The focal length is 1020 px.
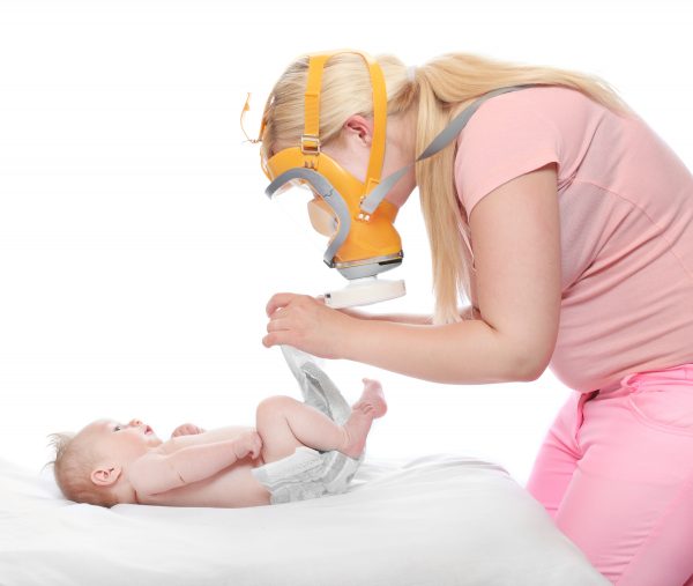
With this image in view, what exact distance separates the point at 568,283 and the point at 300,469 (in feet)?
1.97

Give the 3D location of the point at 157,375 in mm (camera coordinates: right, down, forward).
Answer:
(-669, 290, 3617)

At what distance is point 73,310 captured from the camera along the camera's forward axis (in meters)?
3.69

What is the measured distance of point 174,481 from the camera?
199 centimetres

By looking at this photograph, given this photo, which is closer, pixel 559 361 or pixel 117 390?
pixel 559 361

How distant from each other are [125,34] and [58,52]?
0.81ft

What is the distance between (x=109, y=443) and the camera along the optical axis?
211 cm

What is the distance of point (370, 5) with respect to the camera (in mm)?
3668

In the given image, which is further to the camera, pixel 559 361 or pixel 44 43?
pixel 44 43

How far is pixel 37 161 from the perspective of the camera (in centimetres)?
373

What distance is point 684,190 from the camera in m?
1.82

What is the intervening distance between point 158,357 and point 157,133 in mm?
816

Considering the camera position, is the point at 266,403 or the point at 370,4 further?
the point at 370,4

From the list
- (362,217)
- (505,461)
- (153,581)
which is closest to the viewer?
(153,581)

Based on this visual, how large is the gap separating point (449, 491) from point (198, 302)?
200cm

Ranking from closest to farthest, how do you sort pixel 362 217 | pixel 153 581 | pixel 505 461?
pixel 153 581 < pixel 362 217 < pixel 505 461

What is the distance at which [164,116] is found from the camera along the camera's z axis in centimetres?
372

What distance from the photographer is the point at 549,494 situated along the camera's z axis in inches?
83.7

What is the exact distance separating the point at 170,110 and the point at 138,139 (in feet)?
0.52

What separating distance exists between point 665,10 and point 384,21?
105 centimetres

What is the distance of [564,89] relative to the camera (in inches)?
68.7

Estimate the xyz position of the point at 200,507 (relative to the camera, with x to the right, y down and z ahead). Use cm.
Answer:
(-28, 41, 196)

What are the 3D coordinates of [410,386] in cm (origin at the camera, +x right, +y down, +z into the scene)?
(23, 34, 371)
